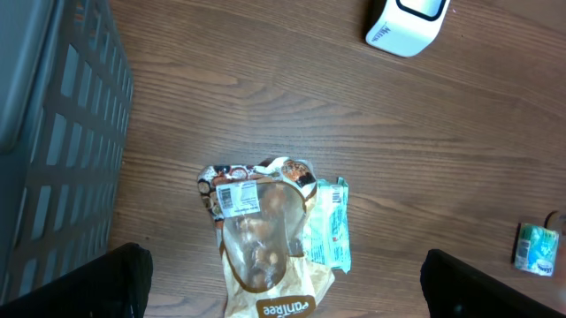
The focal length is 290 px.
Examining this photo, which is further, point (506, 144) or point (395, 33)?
point (506, 144)

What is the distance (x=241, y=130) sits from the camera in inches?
14.92

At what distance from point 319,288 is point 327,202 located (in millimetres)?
113

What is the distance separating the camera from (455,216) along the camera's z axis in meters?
0.455

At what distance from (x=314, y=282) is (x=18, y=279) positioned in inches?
12.35

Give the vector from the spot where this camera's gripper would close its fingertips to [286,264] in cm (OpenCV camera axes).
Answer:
(0.4, 10.3, 27.9)

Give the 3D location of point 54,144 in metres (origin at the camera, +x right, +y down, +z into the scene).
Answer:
(-0.114, -0.008, 0.140)

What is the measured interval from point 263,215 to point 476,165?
36.4 centimetres

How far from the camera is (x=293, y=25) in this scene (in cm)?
40.8

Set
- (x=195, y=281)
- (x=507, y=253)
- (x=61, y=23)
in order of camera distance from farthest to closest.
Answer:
1. (x=507, y=253)
2. (x=195, y=281)
3. (x=61, y=23)

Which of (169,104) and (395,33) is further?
(395,33)

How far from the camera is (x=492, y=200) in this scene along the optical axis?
0.476 meters

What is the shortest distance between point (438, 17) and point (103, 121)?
1.386 feet

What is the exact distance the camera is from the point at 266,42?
39.6 centimetres

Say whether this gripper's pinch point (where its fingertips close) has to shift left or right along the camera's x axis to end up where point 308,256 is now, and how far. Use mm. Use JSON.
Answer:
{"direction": "right", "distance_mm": 30}

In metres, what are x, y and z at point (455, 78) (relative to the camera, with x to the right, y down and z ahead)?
(0.285, -0.137, 0.475)

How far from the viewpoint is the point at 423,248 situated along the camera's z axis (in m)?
0.436

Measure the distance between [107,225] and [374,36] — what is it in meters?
0.420

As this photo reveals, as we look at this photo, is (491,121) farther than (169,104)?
Yes

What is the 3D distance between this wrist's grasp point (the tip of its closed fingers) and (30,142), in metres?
0.114

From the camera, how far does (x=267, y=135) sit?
38.7cm

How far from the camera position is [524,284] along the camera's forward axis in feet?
1.575

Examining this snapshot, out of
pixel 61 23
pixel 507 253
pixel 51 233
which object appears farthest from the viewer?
pixel 507 253

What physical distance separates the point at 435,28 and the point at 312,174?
264 millimetres

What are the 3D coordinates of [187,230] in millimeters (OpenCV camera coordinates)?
(-120, 87, 353)

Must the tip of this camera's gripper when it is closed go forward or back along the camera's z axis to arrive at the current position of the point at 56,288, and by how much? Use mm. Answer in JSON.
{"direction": "back", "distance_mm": 32}

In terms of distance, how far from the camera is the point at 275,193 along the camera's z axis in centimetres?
37.7
